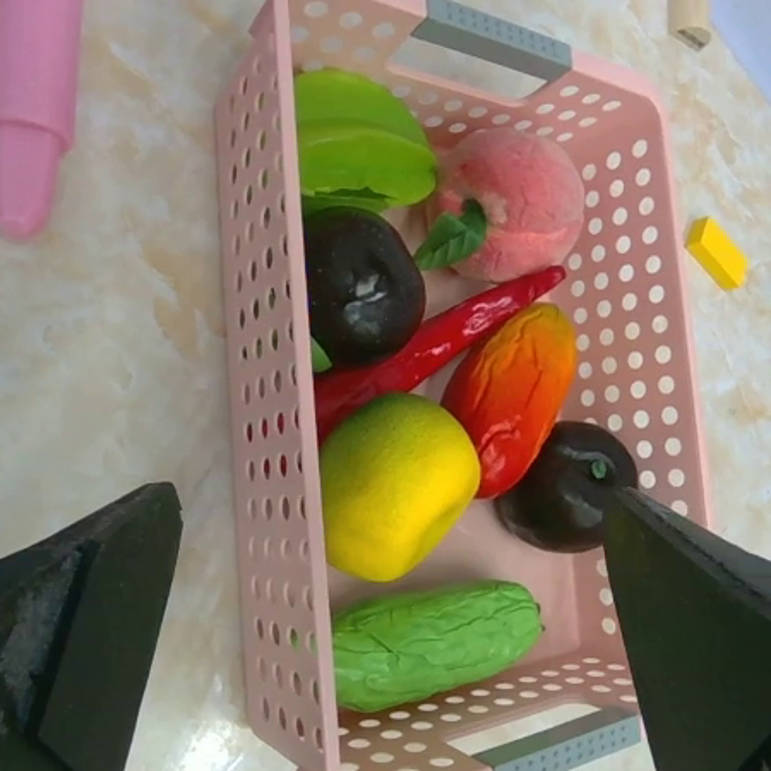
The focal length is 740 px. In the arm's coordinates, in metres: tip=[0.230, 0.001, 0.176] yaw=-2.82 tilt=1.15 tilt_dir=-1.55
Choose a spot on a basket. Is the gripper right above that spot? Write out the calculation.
Basket: at (381, 763)
Spot straight below the gripper: (149, 527)
Error right in the picture ~ 0.070 m
Error up in the picture ~ -0.081 m
Picture right, in the arm's axes = (cos(yaw), sin(yaw)) = (cos(-2.82), sin(-2.82)) = (-0.949, -0.316)
Picture up, in the arm's axes = (-sin(yaw), cos(yaw)) = (0.316, -0.949)
Move = error right * picture right + error up * picture up = 0.070 * (-0.949, -0.316) + (-0.081) * (0.316, -0.949) = (-0.092, 0.055) m
Goal = tip + move = (0.230, 0.001) + (-0.092, 0.055) = (0.138, 0.056) m
Distance to move = sqrt((-0.092)**2 + 0.055**2) = 0.107 m
Lined up (within 0.02 m)? 0.107 >= 0.02, so no
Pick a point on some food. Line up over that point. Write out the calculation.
Food: at (420, 643)
Spot straight below the gripper: (149, 527)
Error right in the picture ~ 0.097 m
Error up in the picture ~ -0.044 m
Picture right, in the arm's axes = (cos(yaw), sin(yaw)) = (cos(-2.82), sin(-2.82)) = (-0.949, -0.316)
Picture up, in the arm's axes = (-sin(yaw), cos(yaw)) = (0.316, -0.949)
Move = error right * picture right + error up * picture up = 0.097 * (-0.949, -0.316) + (-0.044) * (0.316, -0.949) = (-0.106, 0.011) m
Goal = tip + move = (0.230, 0.001) + (-0.106, 0.011) = (0.124, 0.012) m
Distance to move = sqrt((-0.106)**2 + 0.011**2) = 0.107 m
Already lined up (within 0.02 m)? 0.107 >= 0.02, so no
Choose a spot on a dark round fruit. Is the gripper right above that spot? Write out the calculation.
Dark round fruit: at (365, 281)
Spot straight below the gripper: (149, 527)
Error right in the picture ~ 0.056 m
Error up in the picture ~ 0.091 m
Picture right, in the arm's axes = (cos(yaw), sin(yaw)) = (cos(-2.82), sin(-2.82)) = (-0.949, -0.316)
Picture up, in the arm's axes = (-sin(yaw), cos(yaw)) = (0.316, -0.949)
Move = error right * picture right + error up * picture up = 0.056 * (-0.949, -0.316) + 0.091 * (0.316, -0.949) = (-0.024, -0.104) m
Goal = tip + move = (0.230, 0.001) + (-0.024, -0.104) = (0.206, -0.103) m
Distance to move = sqrt((-0.024)**2 + (-0.104)**2) = 0.107 m
Lined up (within 0.02 m)? 0.107 >= 0.02, so no
